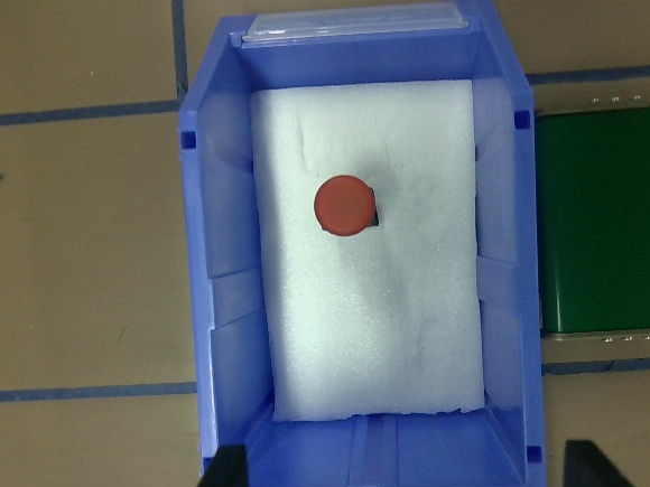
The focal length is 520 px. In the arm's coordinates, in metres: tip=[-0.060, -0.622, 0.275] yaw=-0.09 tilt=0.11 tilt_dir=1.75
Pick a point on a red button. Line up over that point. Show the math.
Red button: at (344, 204)
Spot straight below the gripper: (390, 342)
Offset right in the image ≈ -0.028 m
Offset up in the image ≈ 0.099 m
Image right, in the arm's axes = (cos(yaw), sin(yaw)) = (cos(-0.09), sin(-0.09)) = (0.996, -0.090)
Image up, in the arm's axes = (-sin(yaw), cos(yaw)) = (0.090, 0.996)
Move = offset right × image right + offset up × image up = -0.028 × (0.996, -0.090) + 0.099 × (0.090, 0.996) = (-0.019, 0.101) m
Target = tip + move = (-0.060, -0.622) + (-0.019, 0.101) = (-0.079, -0.521) m
Distance to move = √((-0.019)² + 0.101²) = 0.103 m
Lined up before moving (within 0.02 m)? 0.103 ≥ 0.02, so no
